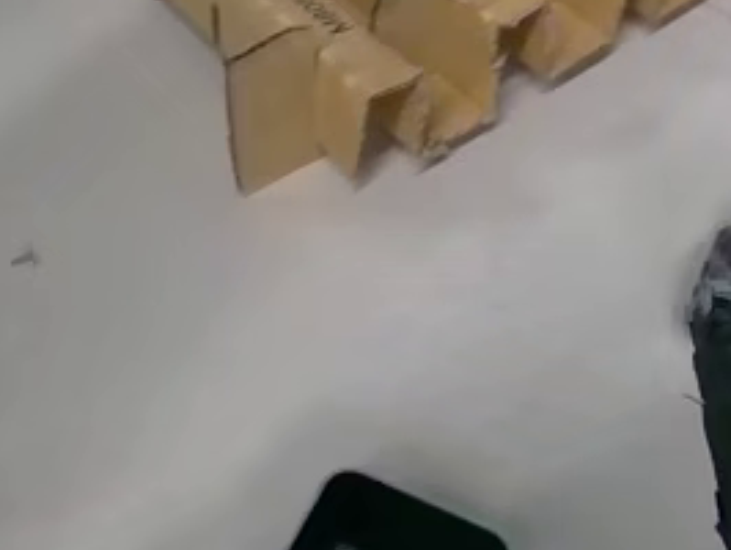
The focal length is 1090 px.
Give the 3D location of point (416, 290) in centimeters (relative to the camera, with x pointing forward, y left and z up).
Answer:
(28.3, -1.2, -0.4)

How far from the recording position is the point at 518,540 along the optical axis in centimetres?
24.4

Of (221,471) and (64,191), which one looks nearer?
(221,471)

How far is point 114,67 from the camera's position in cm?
33.7

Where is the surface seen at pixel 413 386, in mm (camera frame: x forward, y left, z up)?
(266, -11, -27)

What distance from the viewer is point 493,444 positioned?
25.8cm

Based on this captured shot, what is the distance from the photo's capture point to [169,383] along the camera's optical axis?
0.870 feet

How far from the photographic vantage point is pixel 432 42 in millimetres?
311

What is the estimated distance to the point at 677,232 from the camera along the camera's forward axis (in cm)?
29.6

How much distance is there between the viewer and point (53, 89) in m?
0.331

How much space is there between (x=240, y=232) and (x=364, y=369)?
5.5 centimetres

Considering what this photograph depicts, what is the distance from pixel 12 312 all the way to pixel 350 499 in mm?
110

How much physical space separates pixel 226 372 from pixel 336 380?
0.089 feet

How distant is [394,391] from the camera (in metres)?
0.265

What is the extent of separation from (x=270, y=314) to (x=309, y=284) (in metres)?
0.013

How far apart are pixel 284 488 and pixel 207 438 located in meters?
0.022

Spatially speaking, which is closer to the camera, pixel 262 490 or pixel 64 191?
pixel 262 490

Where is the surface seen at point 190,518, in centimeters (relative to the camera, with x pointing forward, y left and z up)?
(24.4, 4.0, -5.5)

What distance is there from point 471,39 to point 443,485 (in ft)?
0.406

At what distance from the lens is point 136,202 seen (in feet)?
0.989
